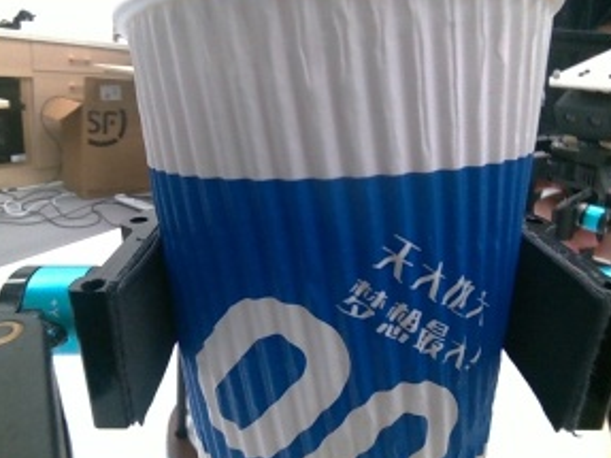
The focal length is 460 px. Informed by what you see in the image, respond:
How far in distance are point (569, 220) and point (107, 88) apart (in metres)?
2.549

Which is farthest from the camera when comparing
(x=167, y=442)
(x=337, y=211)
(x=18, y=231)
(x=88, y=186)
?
(x=88, y=186)

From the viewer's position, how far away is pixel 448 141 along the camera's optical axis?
0.062 metres

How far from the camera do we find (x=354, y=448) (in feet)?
0.240

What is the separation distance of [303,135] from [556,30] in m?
1.145

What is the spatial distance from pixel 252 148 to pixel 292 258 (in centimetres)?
1.6

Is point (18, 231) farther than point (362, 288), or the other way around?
point (18, 231)

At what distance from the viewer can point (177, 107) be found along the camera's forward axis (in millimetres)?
63

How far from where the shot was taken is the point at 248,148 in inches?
2.39

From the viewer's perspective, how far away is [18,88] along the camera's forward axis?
241.2 centimetres

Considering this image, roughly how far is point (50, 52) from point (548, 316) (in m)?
2.992

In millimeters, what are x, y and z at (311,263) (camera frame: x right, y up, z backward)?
(1, -5, -64)

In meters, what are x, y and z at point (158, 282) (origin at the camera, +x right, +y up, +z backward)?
(-0.026, -0.010, -0.082)

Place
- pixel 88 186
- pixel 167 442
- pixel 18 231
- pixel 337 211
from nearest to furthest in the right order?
1. pixel 337 211
2. pixel 167 442
3. pixel 18 231
4. pixel 88 186

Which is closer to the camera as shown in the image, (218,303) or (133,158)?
(218,303)

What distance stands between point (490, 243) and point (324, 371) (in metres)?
0.032

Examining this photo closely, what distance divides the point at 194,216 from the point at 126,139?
8.931 ft

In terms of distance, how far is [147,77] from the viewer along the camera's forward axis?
2.61 inches

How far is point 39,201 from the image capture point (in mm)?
2388

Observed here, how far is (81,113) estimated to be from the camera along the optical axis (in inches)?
93.15

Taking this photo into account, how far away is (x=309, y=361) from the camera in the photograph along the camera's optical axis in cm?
6.9

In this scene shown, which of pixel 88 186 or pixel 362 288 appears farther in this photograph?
pixel 88 186

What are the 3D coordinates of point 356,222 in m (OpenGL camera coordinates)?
(0.007, 0.001, -0.062)
